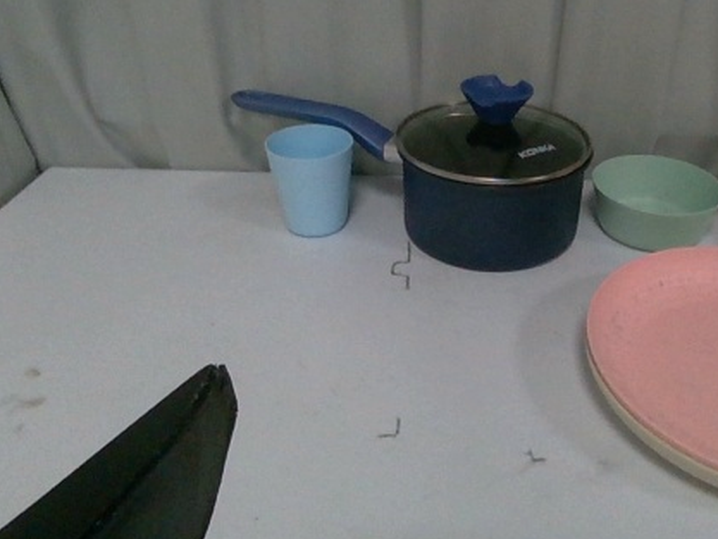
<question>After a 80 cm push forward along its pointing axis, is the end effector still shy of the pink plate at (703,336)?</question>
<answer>no</answer>
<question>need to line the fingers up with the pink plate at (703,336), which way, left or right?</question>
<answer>right</answer>
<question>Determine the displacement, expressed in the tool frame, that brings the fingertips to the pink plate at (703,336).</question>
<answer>18.4 cm to the right, 24.8 cm down and 31.2 cm forward</answer>
